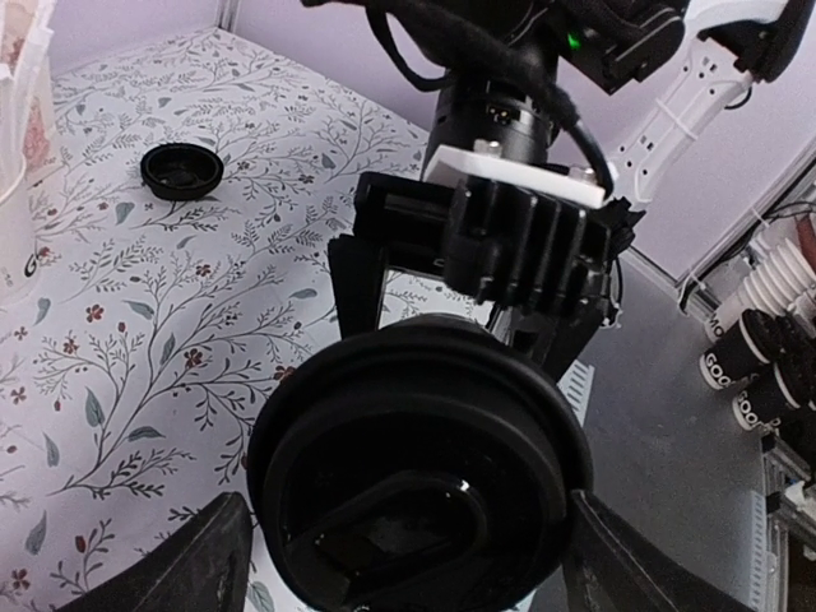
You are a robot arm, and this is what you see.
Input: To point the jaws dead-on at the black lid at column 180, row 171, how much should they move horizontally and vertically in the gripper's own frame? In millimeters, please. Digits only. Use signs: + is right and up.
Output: (-242, 35)
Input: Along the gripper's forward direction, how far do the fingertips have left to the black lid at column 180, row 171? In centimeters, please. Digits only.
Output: 36.7
